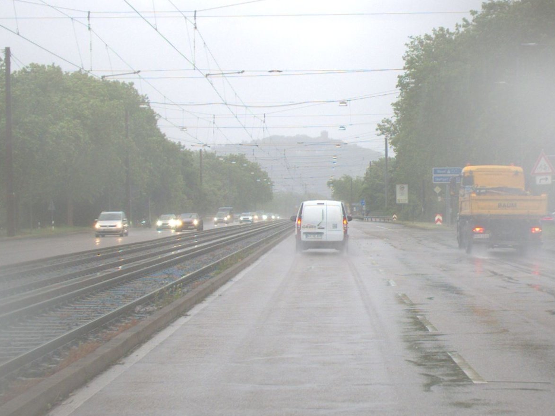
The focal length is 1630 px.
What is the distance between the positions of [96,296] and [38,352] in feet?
34.3

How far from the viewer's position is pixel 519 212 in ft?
171

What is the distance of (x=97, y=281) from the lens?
3455cm

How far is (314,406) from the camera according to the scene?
41.2 feet

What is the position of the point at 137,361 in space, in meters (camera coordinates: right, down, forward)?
(-1.38, 1.51, 16.12)

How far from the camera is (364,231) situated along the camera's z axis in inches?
2079

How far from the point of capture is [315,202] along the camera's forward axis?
52519 millimetres

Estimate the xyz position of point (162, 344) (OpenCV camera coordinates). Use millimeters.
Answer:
(-1279, 1512, 18210)

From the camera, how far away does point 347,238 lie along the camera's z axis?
172 feet

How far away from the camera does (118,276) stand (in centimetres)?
3810

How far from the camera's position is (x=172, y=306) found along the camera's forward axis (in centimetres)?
2352

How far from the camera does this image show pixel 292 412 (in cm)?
1227

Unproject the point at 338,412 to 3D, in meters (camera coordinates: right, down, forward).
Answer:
(0.46, 1.54, 12.28)
